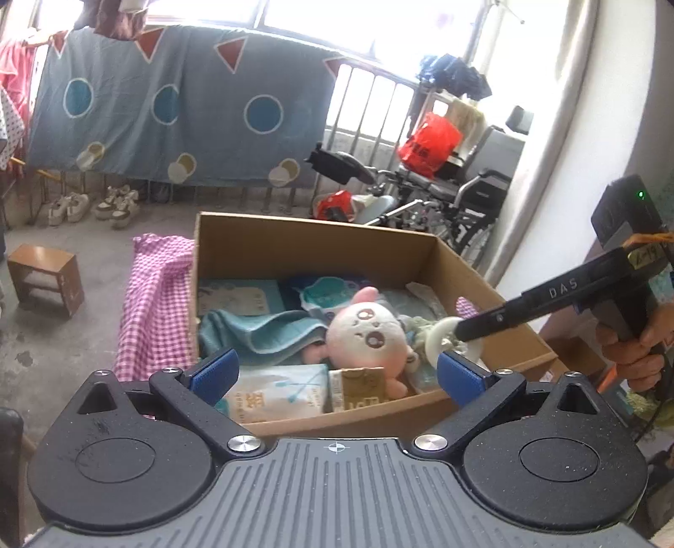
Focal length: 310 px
Can you tell how far pixel column 76, row 280 is from the camera (mm)? Roughly is fine. Write numbers in words.
=> Seven hundred ninety-five millimetres
Judging by depth only, is the teal towel at column 257, row 333 nearer to the viewer than the blue patterned sheet at column 169, row 106? Write 1 for yes and 0 for no.
=> 1
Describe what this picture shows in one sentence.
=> Two grippers, one of them held by a person's hand, are at an open cardboard box holding a pink plush toy, cloths and packets, in a bright room with laundry hanging on a railing and a wheelchair in the background.
So how far away from us is the wheelchair at column 442, row 194 in this picture (mm)? Roughly is fine. Write numbers in words.
=> One thousand two hundred forty-seven millimetres
Out of pixel column 148, row 344 and the pink checked cloth at column 156, row 295, which is closer in?
=> Pixel column 148, row 344
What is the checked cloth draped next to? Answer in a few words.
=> The cardboard box
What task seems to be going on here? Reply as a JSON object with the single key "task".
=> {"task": "using hand-held grippers to pick up or sort items in a box"}
